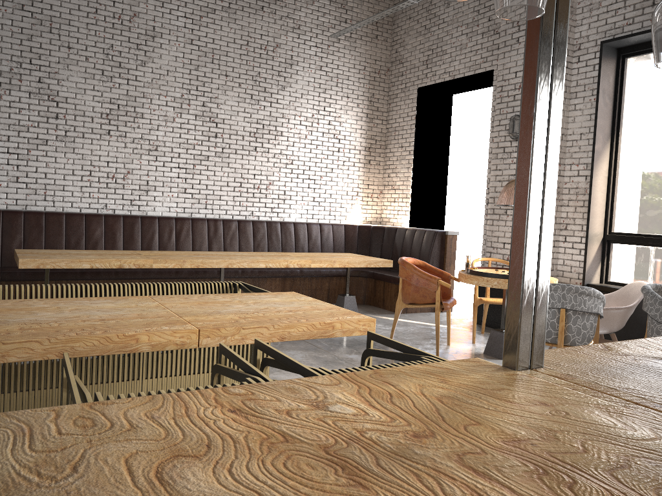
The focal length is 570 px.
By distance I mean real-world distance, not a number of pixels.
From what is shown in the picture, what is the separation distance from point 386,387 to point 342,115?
28.1 ft

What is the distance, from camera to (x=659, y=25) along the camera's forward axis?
1161 millimetres

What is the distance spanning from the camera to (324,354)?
5.34 metres

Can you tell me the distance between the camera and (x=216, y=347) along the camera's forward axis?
3.99 m

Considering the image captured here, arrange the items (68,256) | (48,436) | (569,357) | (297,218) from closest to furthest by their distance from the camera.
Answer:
1. (48,436)
2. (569,357)
3. (68,256)
4. (297,218)

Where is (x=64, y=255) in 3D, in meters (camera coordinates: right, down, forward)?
(-2.60, 0.19, 5.59)

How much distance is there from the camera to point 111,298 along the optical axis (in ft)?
11.0

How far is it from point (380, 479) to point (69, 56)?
305 inches

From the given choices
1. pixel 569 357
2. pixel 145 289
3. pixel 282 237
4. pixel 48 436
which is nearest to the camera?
pixel 48 436

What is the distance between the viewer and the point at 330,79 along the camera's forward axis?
9.10 m

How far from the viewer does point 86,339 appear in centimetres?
240

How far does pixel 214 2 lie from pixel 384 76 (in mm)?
3047

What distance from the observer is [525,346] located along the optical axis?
3.79 ft

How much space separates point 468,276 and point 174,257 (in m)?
3.01

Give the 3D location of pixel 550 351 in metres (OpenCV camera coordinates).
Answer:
(0.51, 0.27, 1.34)

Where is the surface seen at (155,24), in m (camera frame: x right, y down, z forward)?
(-2.35, -2.83, 7.67)

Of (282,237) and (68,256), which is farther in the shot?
(282,237)

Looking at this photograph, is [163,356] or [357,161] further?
[357,161]

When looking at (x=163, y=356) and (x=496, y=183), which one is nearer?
(x=163, y=356)

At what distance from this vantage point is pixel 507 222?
6950 mm

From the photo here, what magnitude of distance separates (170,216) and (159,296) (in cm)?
426

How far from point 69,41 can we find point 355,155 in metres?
4.45

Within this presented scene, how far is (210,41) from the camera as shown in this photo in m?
8.07
